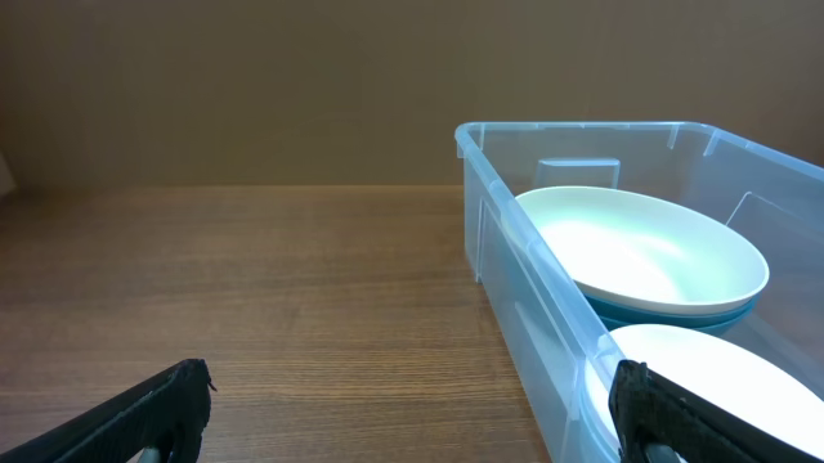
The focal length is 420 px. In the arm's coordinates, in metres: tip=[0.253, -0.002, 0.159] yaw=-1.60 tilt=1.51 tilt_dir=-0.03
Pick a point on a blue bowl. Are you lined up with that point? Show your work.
Blue bowl: pixel (610, 310)
Where the gripper would land, going straight down: below the picture
Error right in the picture ≈ 0.137 m
Error up in the picture ≈ 0.152 m
Picture right, in the arm's axes = (cos(yaw), sin(yaw)) = (cos(-1.60), sin(-1.60)) = (-0.029, -1.000)
Picture up, in the arm's axes = (-sin(yaw), cos(yaw)) = (1.000, -0.029)
Move = error right × picture right + error up × picture up = 0.137 × (-0.029, -1.000) + 0.152 × (1.000, -0.029) = (0.148, -0.141) m
Goal = tip + move = (0.253, -0.002) + (0.148, -0.141) = (0.401, -0.143) m
Length of the move = √(0.148² + (-0.141)²) = 0.204 m
Lined up (within 0.02 m)? 0.204 ≥ 0.02, so no
